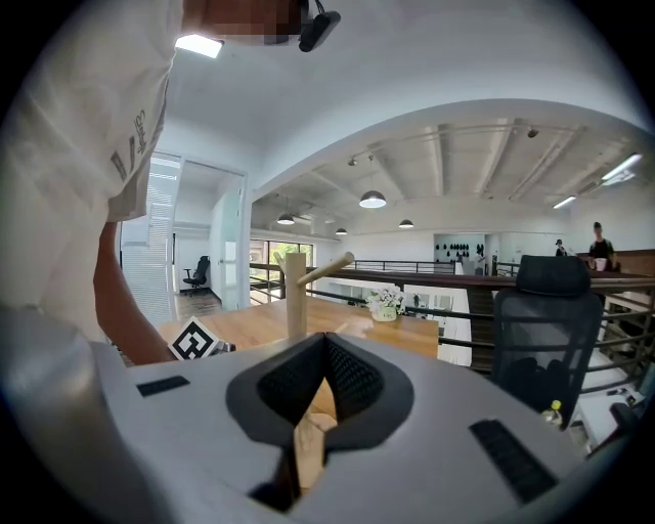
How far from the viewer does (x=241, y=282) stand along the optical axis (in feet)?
7.465

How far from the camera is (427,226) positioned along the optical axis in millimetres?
6140

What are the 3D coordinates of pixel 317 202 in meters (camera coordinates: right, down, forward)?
(-0.407, -2.600, 6.745)

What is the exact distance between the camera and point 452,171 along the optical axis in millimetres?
3721

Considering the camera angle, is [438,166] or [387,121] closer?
[387,121]

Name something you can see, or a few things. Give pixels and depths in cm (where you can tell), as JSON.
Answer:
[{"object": "tree trunk", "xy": [295, 291], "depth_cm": 15.7}, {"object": "flower pot", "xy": [385, 302], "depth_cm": 71.2}, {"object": "black office chair", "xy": [549, 308]}]

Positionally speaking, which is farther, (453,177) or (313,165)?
(453,177)

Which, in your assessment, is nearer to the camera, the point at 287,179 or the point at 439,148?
the point at 287,179

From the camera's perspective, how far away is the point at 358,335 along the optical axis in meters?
0.622

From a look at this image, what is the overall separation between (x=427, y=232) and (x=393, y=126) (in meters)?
6.673

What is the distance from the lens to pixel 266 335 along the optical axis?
23.94 inches

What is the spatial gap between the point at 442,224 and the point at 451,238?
1259mm

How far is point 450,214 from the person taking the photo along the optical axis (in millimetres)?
5478

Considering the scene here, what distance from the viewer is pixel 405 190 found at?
5556 mm

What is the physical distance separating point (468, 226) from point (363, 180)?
16.020 ft

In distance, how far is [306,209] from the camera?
23.111ft

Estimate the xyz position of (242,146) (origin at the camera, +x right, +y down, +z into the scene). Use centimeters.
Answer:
(-137.8, -183.6, 200.3)

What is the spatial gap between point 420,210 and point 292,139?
6.480 metres
